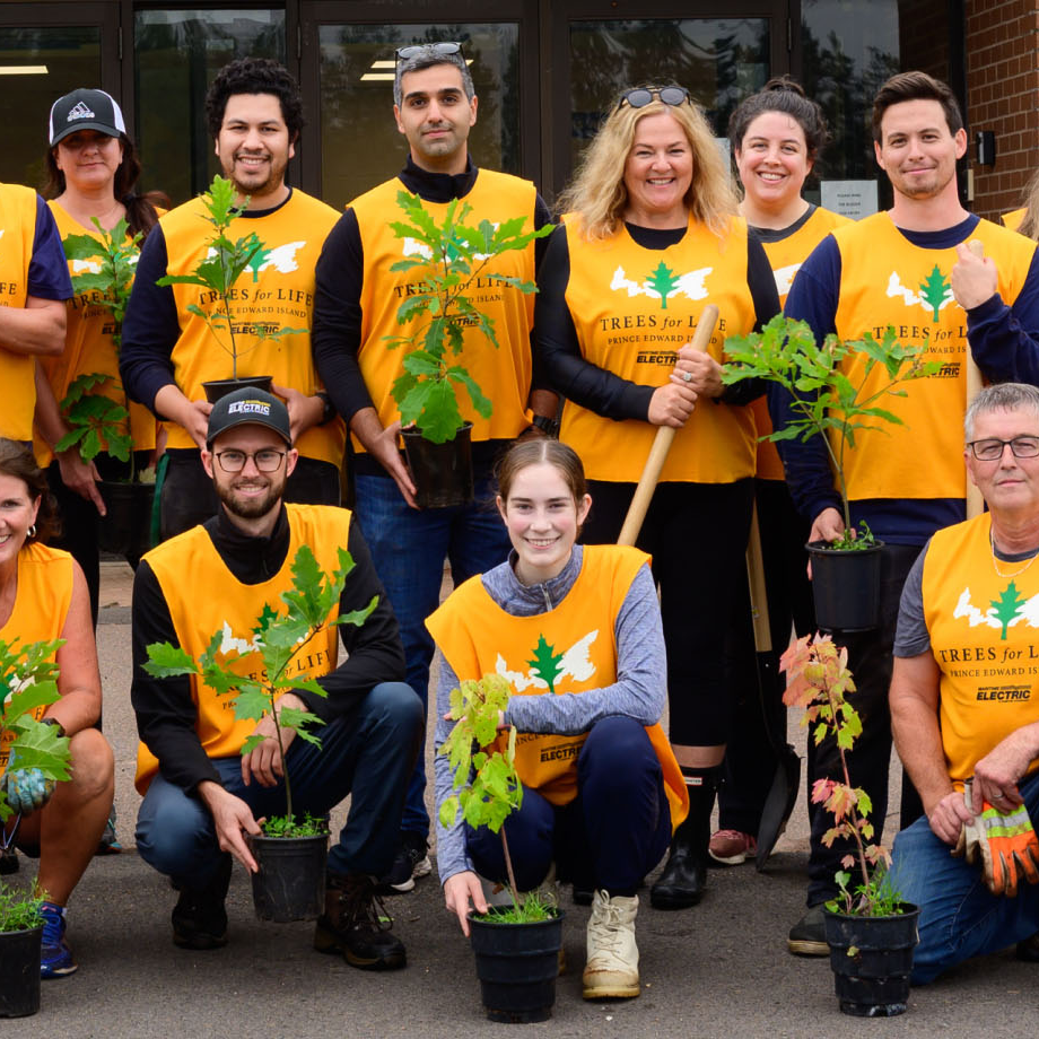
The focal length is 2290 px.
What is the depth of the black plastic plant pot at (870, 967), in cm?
437.5
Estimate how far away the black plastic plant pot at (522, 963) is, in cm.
437.9
